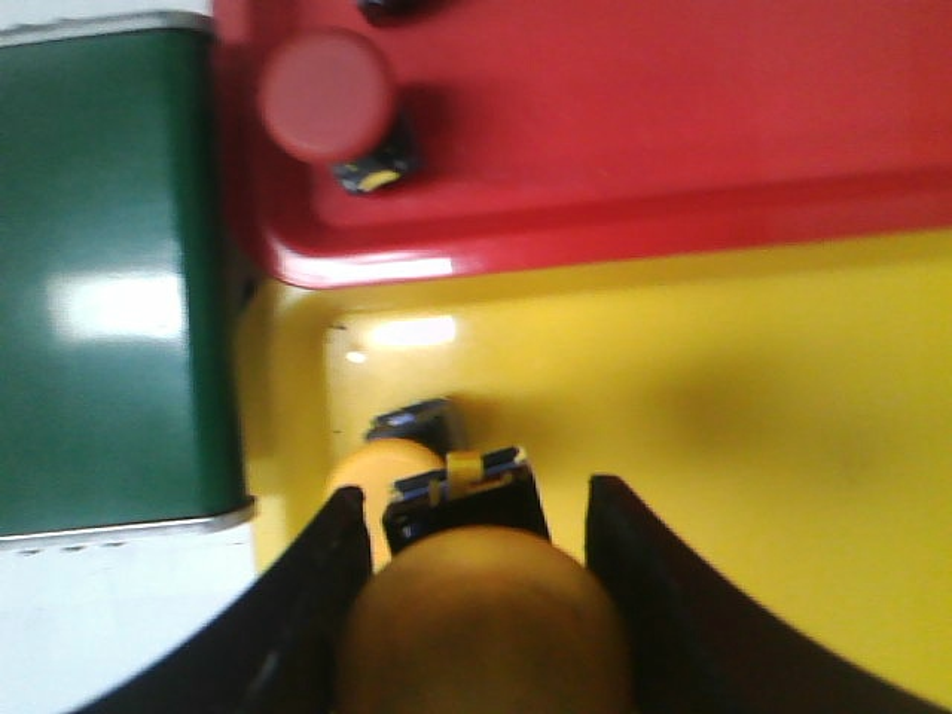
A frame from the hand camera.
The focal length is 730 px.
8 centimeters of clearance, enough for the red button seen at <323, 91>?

yep

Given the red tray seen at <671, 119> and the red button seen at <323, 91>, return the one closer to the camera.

the red button

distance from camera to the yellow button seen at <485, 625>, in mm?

86 millimeters

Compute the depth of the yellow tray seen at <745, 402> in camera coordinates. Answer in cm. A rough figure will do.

28 centimeters

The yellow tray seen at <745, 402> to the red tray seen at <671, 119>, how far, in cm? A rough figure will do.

11 centimeters

